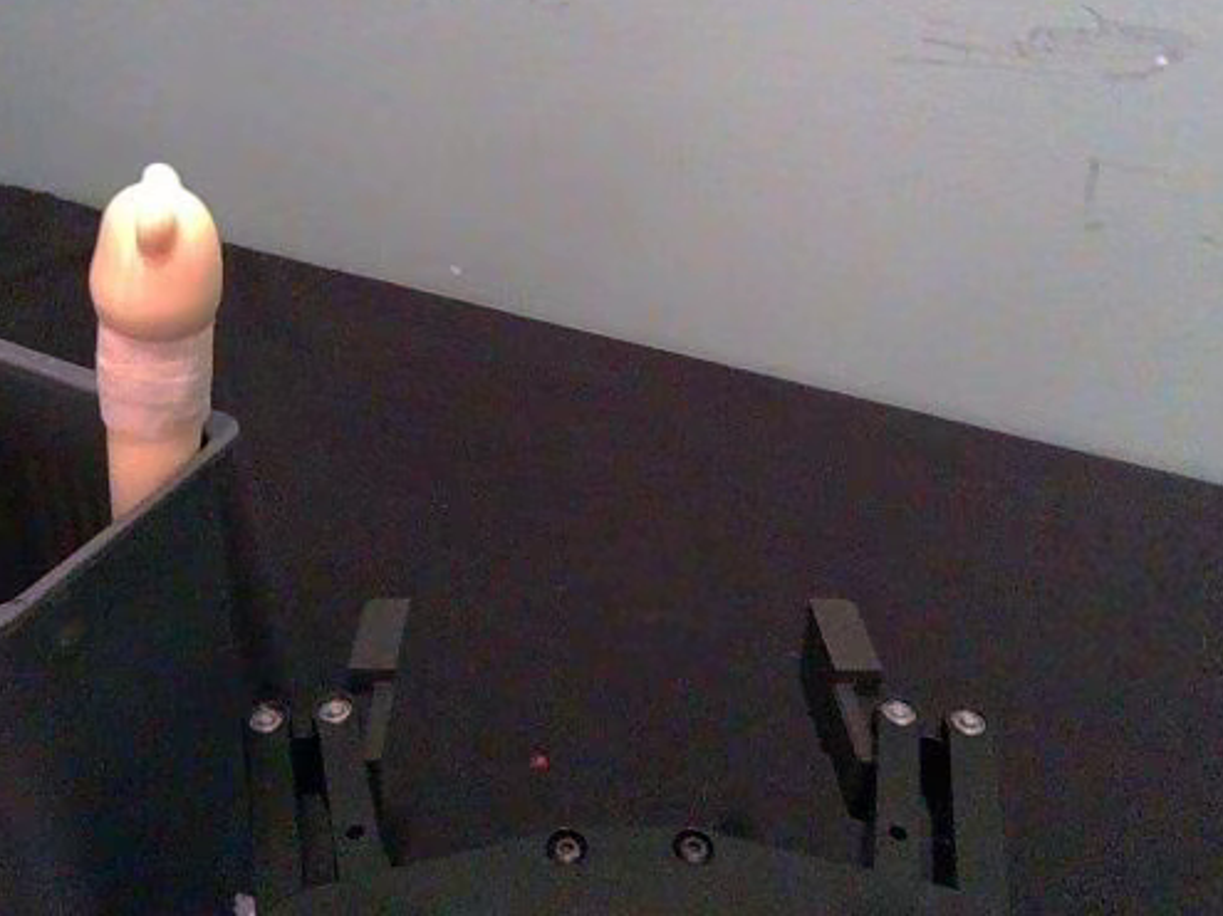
Side to side, the width of the dildo at column 152, row 345 is about 15 millimeters.
The picture puts the dildo at column 152, row 345 at a depth of 129 millimeters.
